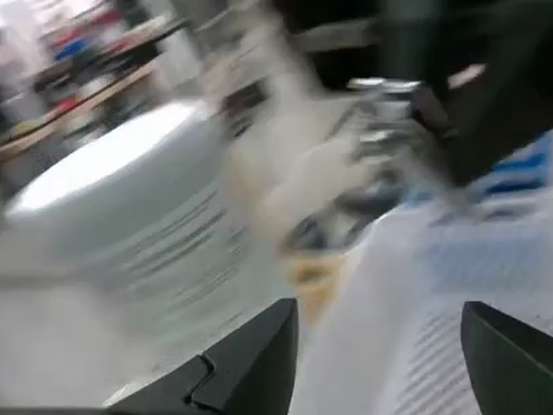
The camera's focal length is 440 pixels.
To set a sponge in the opposite half of the image from the part of the white bin located at (501, 341), should the robot put it in the left or right half? left
Scanning this image left to right, as in English, would you reach the white bin located at (501, 341) before or after the centre? after
If the gripper slid straight sideways into the white-and-yellow cylinder located at (134, 234), which side of the white-and-yellow cylinder located at (134, 234), as the camera sees it, would not take the hit, left or right? left
